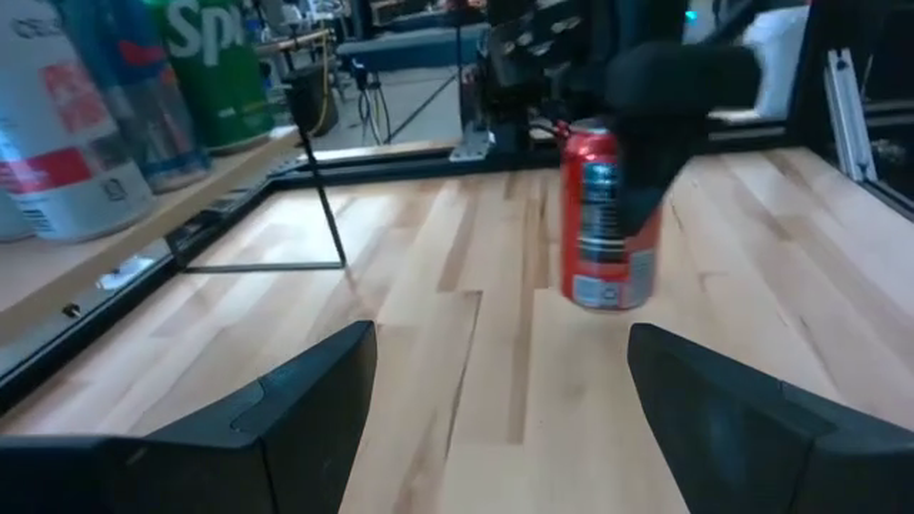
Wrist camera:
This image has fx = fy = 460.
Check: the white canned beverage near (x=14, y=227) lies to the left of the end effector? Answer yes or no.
yes
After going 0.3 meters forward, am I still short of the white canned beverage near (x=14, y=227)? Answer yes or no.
no
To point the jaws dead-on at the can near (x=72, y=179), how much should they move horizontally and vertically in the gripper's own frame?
left: 0.204 meters and up: 0.016 meters
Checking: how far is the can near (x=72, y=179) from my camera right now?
0.227 meters
